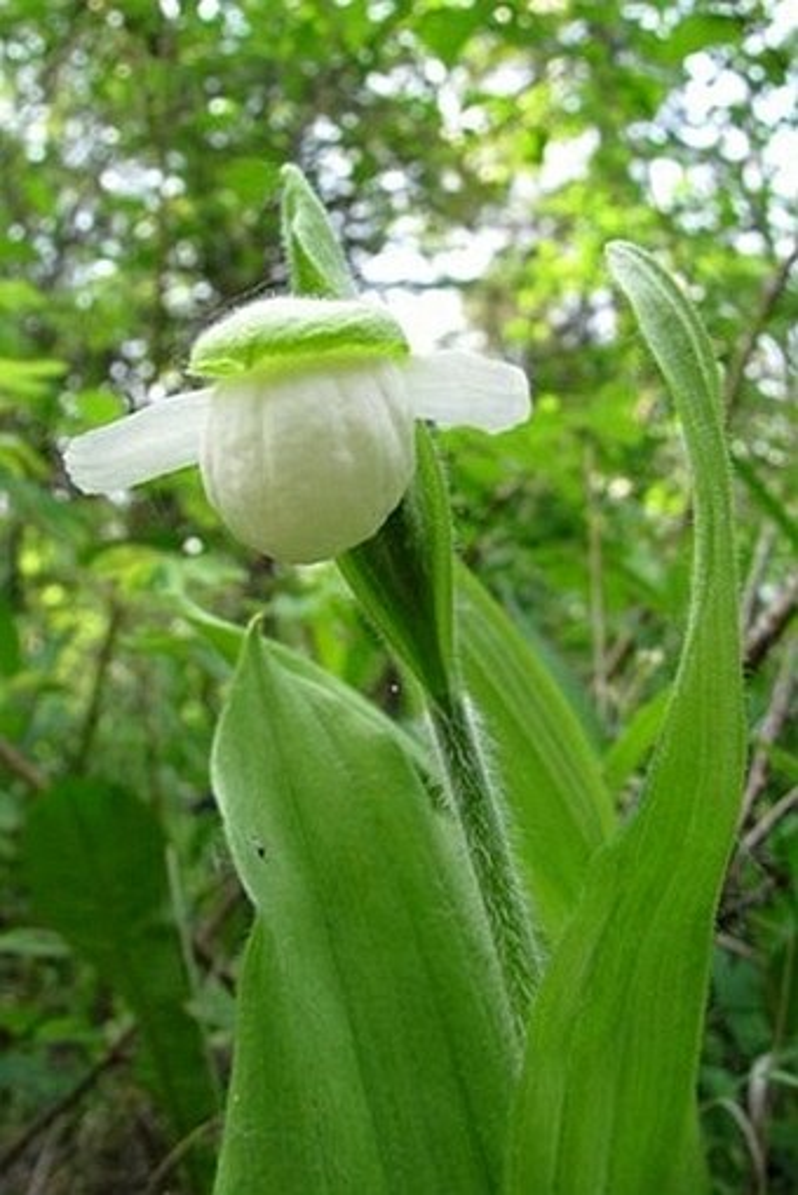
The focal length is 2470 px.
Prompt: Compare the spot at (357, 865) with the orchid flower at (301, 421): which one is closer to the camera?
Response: The orchid flower at (301, 421)

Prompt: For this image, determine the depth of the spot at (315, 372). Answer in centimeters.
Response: About 34.4 centimeters

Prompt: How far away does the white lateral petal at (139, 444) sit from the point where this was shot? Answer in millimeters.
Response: About 364 millimeters

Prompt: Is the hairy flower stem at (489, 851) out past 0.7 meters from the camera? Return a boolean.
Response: False

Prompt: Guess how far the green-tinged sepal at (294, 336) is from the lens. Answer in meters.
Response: About 0.340 meters

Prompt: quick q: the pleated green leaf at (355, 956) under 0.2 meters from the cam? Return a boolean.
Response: False

